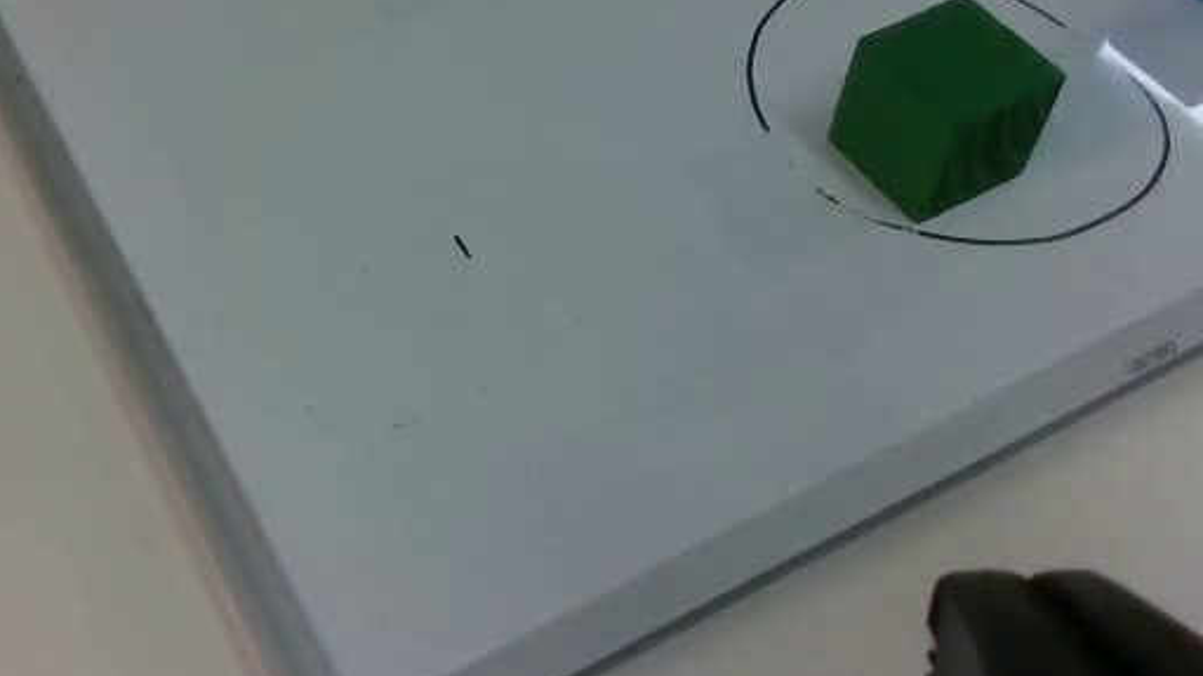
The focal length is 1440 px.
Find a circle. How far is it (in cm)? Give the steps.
Pixel: (1100, 158)
Edge pixels: (756, 27), (1148, 195)
Size in pixels = √((1148 - 756)² + (195 - 27)²) = 426 px
True size ≈ 15.7 cm
Depth = focal length × true size / size in pixels = 1440 × 15.7 / 426 = 53.1 cm
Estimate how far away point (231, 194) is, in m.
0.528
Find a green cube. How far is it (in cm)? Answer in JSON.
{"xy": [949, 95], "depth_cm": 48.0}
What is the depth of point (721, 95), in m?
0.555
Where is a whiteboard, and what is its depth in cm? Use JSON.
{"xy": [526, 326], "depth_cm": 48.4}
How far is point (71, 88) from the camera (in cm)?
56.8
